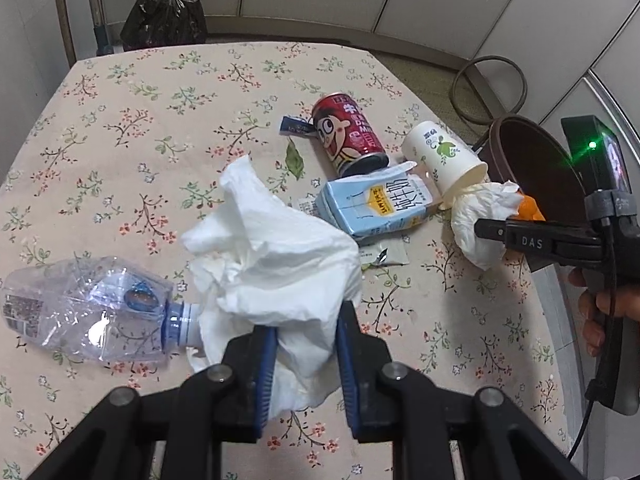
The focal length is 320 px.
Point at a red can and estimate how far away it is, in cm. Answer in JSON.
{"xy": [355, 151], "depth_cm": 28.2}
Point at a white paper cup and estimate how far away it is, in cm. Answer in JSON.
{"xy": [451, 162], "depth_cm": 28.9}
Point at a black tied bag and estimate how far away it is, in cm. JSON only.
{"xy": [166, 15], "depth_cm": 53.2}
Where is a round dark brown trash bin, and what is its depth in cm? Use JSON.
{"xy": [518, 151], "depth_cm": 49.1}
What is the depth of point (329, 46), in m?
0.440
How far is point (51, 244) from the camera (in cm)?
22.5
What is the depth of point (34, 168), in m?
0.247
